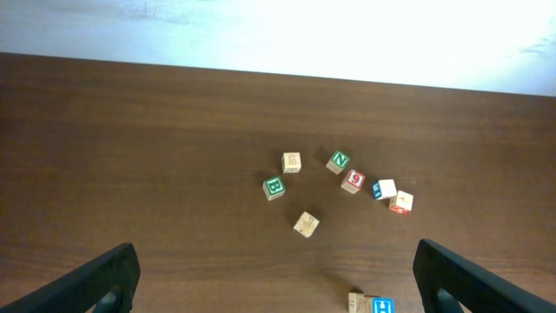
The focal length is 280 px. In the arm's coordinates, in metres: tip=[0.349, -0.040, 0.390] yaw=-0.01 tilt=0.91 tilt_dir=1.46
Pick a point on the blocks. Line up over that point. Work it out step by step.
Blocks: at (305, 223)
Spot straight below the gripper: (245, 284)
Error right in the image ≈ 0.095 m
Error up in the image ≈ 0.095 m
Image right, in the arm's axes = (cos(yaw), sin(yaw)) = (cos(-0.01), sin(-0.01)) = (1.000, -0.010)
Image up, in the arm's axes = (-sin(yaw), cos(yaw)) = (0.010, 1.000)
Move = error right · image right + error up · image up = 0.095 · (1.000, -0.010) + 0.095 · (0.010, 1.000) = (0.096, 0.094) m
Goal = tip + move = (0.349, -0.040) + (0.096, 0.094) = (0.445, 0.054) m
Length of the move = √(0.096² + 0.094²) = 0.134 m
Already lined up (within 0.02 m)? 0.134 ≥ 0.02, so no
